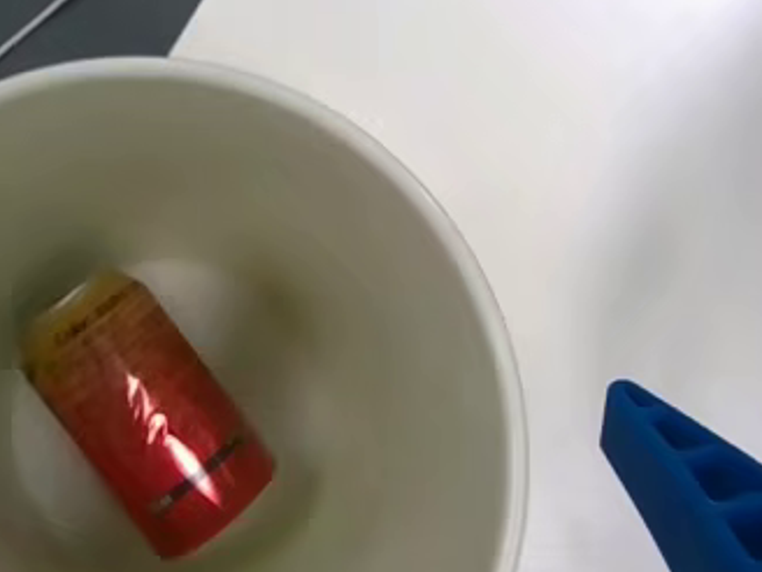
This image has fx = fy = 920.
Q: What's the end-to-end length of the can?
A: Looks like 4.7in.
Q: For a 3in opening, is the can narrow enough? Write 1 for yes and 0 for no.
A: 1
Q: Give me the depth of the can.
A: Depth: 14.8in.
